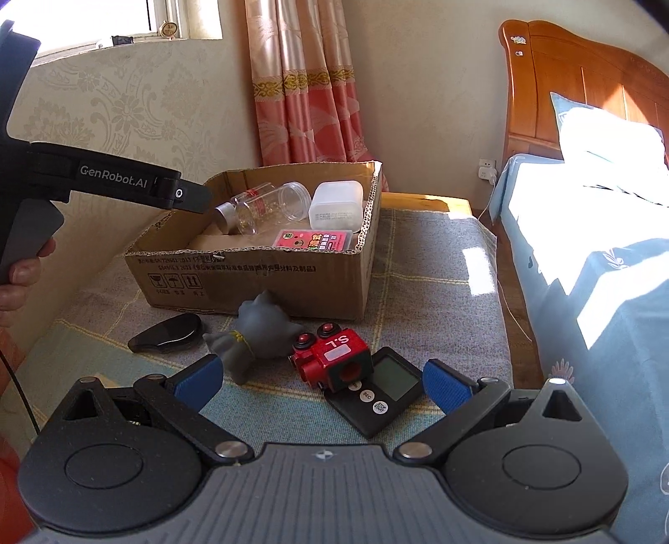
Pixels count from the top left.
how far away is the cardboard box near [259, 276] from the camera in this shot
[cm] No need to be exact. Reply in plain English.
Looking through the camera, the cardboard box near [259, 276] is about 27 cm away.
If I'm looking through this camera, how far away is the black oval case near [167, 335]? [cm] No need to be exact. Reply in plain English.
Looking through the camera, the black oval case near [167, 335] is about 28 cm away.
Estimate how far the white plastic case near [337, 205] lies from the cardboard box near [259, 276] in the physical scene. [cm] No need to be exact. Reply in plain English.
Taking depth into account, the cardboard box near [259, 276] and the white plastic case near [337, 205] are 14 cm apart.
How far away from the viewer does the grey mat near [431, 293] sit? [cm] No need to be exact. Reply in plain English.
The estimated depth of the grey mat near [431, 293] from the camera is 31 cm.
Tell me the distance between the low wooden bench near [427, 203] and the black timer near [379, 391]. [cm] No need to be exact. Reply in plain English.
Between the low wooden bench near [427, 203] and the black timer near [379, 391], the distance is 35 cm.
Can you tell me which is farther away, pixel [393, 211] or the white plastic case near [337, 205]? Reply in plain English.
Comparing how far pixel [393, 211] and the white plastic case near [337, 205] are from the camera, the farther is pixel [393, 211].
